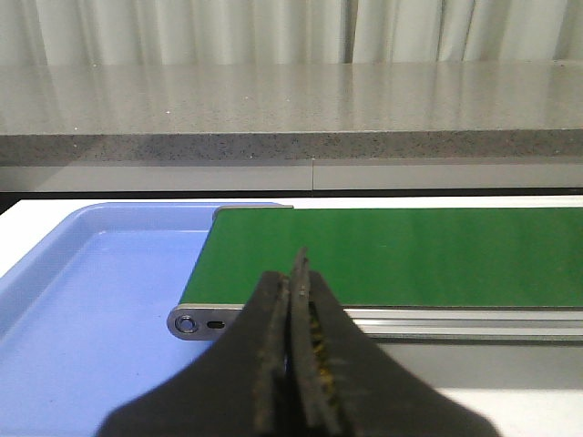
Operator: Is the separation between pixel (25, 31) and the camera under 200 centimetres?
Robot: yes
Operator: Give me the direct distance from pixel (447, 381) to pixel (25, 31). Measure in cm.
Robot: 121.5 centimetres
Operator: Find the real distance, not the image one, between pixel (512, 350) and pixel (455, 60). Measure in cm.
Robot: 93.7 centimetres
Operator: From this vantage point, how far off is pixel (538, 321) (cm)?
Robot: 29.5 centimetres
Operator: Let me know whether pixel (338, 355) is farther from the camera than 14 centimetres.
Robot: no
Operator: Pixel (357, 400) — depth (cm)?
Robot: 6.4 centimetres
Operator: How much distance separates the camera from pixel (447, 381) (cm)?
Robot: 32.8 centimetres
